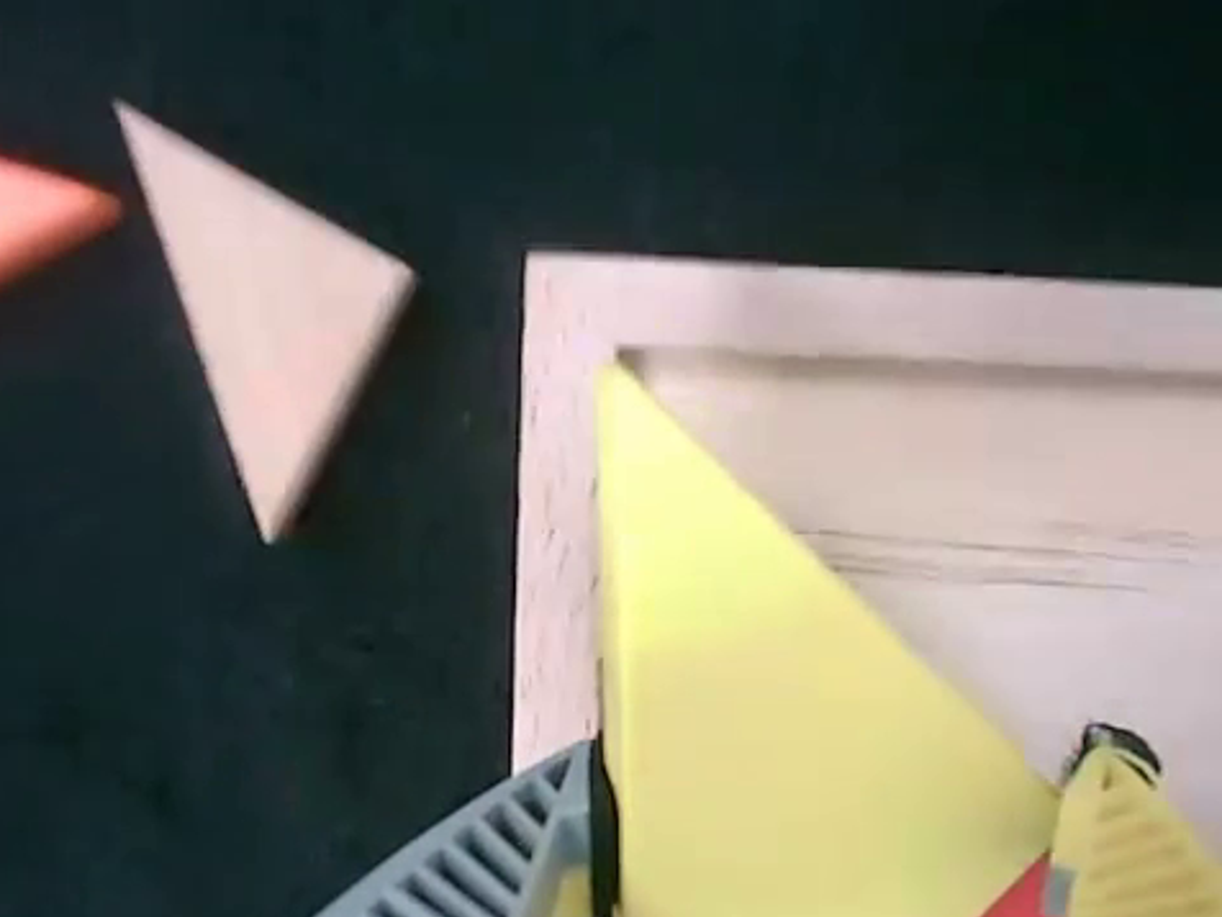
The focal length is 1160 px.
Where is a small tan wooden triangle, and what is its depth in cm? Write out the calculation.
Pixel: (293, 301)
Edges: (190, 322), (386, 254)
Span in the image = √((386 − 190)² + (322 − 254)²) = 207 px
Actual span ≈ 2.3 cm
Distance = focal length × actual span ÷ span in the image = 1160 × 2.3 ÷ 207 = 12.9 cm
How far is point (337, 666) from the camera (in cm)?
13.6
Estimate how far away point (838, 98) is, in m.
0.125
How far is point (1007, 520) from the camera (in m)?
0.133
